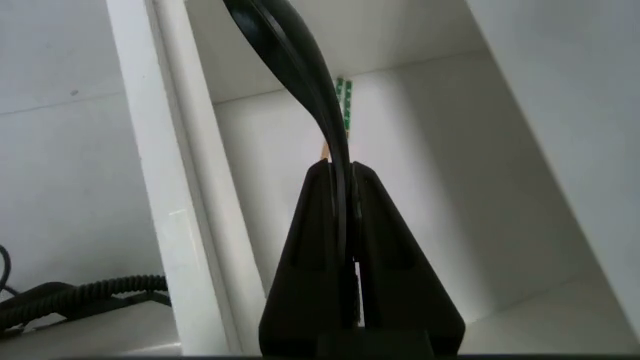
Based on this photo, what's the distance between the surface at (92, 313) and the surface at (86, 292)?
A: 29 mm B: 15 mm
A
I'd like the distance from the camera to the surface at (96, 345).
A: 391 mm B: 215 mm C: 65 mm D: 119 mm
A
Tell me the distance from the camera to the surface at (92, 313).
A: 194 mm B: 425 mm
B
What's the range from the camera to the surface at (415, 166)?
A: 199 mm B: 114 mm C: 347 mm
C
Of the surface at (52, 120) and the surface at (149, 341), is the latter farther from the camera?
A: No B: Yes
A
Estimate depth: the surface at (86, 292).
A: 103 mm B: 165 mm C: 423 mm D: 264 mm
C
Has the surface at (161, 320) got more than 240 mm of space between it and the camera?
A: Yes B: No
A
